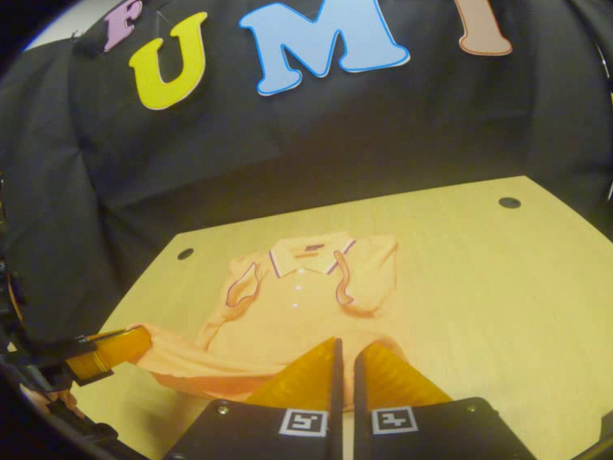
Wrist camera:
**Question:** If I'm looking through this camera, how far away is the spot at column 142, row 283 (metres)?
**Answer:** 0.587 m.

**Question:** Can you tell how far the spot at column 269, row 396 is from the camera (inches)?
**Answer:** 3.3 in.

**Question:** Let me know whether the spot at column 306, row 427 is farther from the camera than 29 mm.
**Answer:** Yes.

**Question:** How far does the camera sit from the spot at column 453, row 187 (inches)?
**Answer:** 22.5 in.

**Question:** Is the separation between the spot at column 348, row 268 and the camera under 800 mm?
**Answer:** Yes.

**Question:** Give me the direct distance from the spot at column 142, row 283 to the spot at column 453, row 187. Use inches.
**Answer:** 34.0 in.

